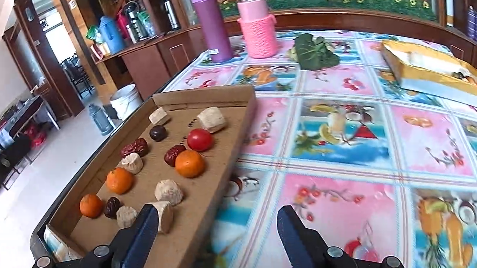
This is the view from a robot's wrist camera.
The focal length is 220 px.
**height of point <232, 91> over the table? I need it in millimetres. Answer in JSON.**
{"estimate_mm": 30}

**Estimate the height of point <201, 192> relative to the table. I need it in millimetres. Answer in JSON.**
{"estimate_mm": 0}

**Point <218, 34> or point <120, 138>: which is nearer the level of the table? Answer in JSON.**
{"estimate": "point <120, 138>"}

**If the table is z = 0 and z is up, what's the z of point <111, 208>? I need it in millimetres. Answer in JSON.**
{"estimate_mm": 19}

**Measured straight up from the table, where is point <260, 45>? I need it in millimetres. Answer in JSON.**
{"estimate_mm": 35}

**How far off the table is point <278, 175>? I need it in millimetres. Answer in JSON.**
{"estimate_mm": 0}

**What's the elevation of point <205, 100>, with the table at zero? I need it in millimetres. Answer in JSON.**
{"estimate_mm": 16}

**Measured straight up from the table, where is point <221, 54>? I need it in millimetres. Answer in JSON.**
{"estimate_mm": 20}

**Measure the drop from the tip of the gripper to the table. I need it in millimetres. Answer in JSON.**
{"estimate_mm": 73}

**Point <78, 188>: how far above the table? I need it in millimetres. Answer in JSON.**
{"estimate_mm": 30}

